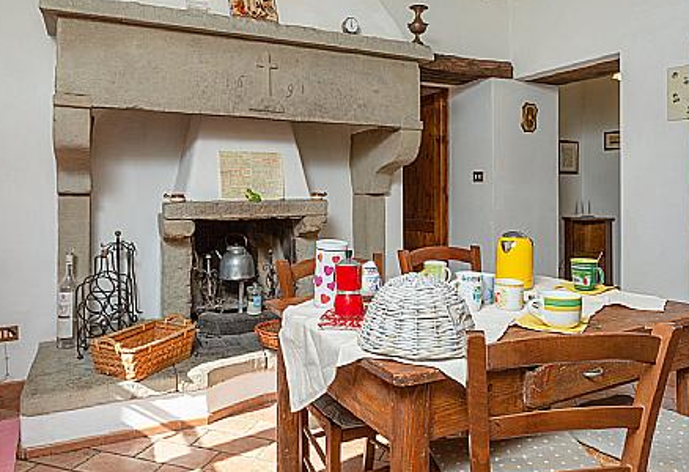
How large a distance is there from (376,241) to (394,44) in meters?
1.42

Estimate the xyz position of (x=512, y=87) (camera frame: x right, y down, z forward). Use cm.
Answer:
(137, -122, 488)

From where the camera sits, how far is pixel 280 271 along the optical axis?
2170mm

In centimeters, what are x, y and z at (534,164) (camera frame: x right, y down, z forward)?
(157, -60, 499)

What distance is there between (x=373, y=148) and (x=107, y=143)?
5.87 ft

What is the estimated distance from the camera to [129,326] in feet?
11.5

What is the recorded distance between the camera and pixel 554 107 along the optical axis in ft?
16.7

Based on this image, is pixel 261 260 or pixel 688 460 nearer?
pixel 688 460

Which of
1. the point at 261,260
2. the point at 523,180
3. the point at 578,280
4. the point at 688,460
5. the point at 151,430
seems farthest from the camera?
the point at 523,180

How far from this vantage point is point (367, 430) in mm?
1834

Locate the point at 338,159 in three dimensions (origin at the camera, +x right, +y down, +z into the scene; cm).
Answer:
(-4, -58, 452)

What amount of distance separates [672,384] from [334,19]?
2.96 m

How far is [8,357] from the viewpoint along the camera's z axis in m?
3.44

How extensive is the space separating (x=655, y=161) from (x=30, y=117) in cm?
378

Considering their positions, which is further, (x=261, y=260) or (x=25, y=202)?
(x=261, y=260)

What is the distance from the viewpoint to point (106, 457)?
267 cm

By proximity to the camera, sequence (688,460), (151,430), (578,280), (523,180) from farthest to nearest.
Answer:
(523,180) → (151,430) → (578,280) → (688,460)

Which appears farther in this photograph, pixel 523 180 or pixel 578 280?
pixel 523 180

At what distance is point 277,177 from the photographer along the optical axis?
3.91 m

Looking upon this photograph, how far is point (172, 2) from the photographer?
10.8 feet

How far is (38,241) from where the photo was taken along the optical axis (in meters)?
3.47

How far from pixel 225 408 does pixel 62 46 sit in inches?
79.5

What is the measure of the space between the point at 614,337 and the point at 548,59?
3.95 meters
